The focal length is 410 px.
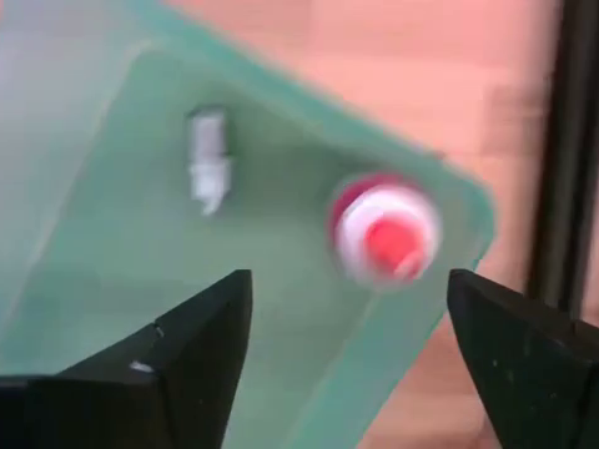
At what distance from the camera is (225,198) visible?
8.47 inches

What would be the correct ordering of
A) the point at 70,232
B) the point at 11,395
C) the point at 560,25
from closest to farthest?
the point at 11,395
the point at 560,25
the point at 70,232

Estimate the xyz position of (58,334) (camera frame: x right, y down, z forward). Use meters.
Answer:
(-0.135, 0.062, 0.233)

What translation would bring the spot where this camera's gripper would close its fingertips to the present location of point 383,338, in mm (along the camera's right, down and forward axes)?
(30, 44, 112)

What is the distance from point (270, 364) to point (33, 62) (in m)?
0.200

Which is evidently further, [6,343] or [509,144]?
[6,343]

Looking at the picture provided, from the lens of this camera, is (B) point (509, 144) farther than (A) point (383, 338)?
No

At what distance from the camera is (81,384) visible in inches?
1.63

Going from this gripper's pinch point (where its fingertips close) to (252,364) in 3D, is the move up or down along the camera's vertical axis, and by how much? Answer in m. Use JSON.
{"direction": "down", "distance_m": 0.060}

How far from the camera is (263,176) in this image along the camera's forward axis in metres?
0.212

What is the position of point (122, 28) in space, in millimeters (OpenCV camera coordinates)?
(-88, -98, 205)

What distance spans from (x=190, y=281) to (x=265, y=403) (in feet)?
0.267

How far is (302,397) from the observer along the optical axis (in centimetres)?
22.9

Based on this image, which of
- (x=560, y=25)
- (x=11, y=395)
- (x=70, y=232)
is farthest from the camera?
(x=70, y=232)

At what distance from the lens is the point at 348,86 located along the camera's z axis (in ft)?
0.663

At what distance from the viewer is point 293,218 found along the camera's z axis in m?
0.214

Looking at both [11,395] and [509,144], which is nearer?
[11,395]

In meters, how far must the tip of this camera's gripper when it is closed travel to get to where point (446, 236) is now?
0.120

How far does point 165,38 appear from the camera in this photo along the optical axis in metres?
0.205

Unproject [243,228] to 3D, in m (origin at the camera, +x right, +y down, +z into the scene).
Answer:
(-0.029, 0.002, 0.217)

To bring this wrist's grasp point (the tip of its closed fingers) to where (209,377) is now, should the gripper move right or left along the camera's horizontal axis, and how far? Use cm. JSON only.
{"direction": "left", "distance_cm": 3.3}

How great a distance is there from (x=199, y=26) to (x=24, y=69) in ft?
0.303

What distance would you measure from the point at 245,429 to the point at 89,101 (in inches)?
7.76

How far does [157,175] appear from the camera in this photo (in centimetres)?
21.5

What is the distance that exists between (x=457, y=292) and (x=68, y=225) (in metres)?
0.203

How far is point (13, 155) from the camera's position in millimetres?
219

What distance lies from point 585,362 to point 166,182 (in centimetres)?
19.7
